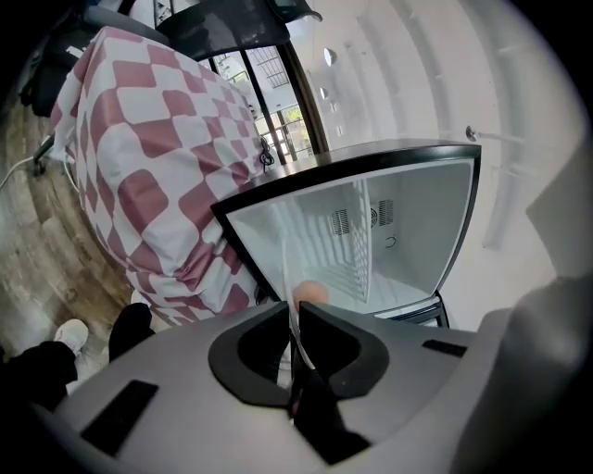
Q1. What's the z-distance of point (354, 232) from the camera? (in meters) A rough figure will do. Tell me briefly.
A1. Point (354, 232) sits about 0.37 m away.

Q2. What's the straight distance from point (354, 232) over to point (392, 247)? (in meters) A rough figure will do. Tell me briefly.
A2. Best guess: 0.22 m.

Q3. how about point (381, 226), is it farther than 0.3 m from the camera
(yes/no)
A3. Yes

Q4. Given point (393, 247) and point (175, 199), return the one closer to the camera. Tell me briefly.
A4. point (175, 199)

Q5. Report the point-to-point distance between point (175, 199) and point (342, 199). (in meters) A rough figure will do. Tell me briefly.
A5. Straight line: 0.39 m.

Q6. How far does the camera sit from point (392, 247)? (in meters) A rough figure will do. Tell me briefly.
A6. 0.46 m.

